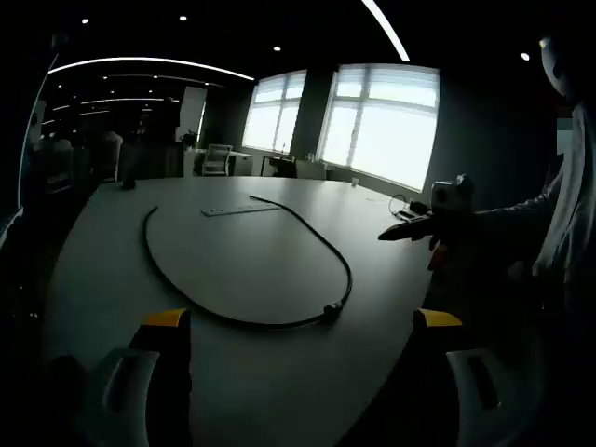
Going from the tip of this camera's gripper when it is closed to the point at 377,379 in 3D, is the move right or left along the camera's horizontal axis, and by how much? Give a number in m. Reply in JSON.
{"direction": "right", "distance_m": 0.092}

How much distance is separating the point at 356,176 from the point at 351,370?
2.667m

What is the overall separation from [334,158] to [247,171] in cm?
179.0

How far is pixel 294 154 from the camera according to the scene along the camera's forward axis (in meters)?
3.378

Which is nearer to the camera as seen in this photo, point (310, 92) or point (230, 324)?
point (230, 324)

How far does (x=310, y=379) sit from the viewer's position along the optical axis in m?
0.175

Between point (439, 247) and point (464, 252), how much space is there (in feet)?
0.183

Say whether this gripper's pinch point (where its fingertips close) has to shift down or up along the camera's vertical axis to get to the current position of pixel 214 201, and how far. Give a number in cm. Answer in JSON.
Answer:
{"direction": "up", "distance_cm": 14.6}

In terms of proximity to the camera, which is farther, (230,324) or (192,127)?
(192,127)

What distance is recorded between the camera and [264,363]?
0.606 ft

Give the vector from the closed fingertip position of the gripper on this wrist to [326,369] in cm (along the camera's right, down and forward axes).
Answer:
(2.6, 11.5, 7.6)

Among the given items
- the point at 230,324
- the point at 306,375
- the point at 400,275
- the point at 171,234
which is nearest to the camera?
the point at 306,375

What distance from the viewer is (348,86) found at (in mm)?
2523

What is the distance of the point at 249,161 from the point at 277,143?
26.87 inches

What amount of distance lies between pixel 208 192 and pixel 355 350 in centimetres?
78.2

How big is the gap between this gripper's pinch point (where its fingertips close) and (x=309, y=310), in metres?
0.188

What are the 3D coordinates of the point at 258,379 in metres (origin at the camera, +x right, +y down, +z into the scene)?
(-0.047, 0.168, 0.163)

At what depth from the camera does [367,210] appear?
105.0 centimetres

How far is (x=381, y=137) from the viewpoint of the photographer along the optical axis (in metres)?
2.337

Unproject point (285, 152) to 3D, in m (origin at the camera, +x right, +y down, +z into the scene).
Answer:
(-0.312, -1.403, 3.598)

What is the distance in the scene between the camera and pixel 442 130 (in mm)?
1706

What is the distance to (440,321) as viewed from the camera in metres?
0.072

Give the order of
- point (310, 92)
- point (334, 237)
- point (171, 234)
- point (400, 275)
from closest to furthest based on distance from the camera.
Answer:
point (171, 234) < point (400, 275) < point (334, 237) < point (310, 92)

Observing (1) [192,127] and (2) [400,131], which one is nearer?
(2) [400,131]

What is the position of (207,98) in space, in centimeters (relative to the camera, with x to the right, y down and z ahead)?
(-306.6, -412.8, 489.0)

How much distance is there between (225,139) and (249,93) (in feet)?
4.980

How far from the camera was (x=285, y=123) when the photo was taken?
11.627 feet
